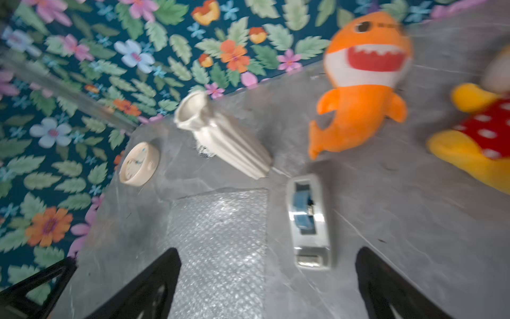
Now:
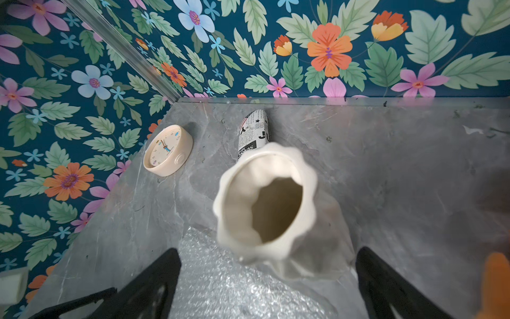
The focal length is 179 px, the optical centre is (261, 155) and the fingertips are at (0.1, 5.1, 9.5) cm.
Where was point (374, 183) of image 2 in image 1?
[276, 121]
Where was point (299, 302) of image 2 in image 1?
[249, 195]
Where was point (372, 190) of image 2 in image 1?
[276, 125]
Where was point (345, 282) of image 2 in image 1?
[271, 175]
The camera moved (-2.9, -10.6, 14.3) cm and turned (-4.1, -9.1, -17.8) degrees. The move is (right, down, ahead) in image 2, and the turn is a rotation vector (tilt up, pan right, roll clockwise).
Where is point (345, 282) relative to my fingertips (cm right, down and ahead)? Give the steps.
In image 1: (271, 175)
Lens distortion: small
Without the rotation = (271, 175) rotated by (4.1, 9.1, 17.8) degrees = (295, 169)
Disparity in y = 169 - 282 = -113 px
Pixels from centre = 169 - 155 = 14 px
Depth = (focal length · move down - pixels from centre · move ahead) / disparity = (179 · (-10.6) - 14 · 14.3) / (-113) = (-1897.4 - 200.2) / (-113) = -2097.6 / (-113) = 18.6 cm
Right of the camera ≈ 8.7 cm
Down from the camera ≈ 12.4 cm
Offset = (right, down, depth) - fingertips = (8.7, 12.4, 18.6) - (0.1, 5.1, 9.5) = (8.6, 7.3, 9.1) cm
Between the fingers? no
